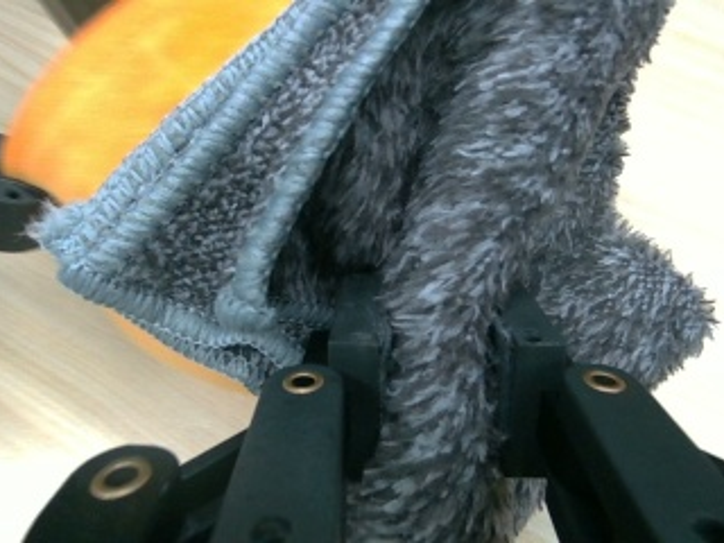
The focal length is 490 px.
depth from camera for the grey towel @ (x=471, y=145)

Close to 84 mm.

please estimate depth for the spot at (x=621, y=410)

About 62 mm.

What's the distance from my viewpoint to the spot at (x=569, y=243)?

Close to 105 mm.

Depth of the spot at (x=596, y=333) from the viewer?

Approximately 97 mm.

i need the depth for the spot at (x=501, y=80)

I'd say 84 mm.

Depth estimate for the spot at (x=526, y=96), please.

Estimated at 82 mm.

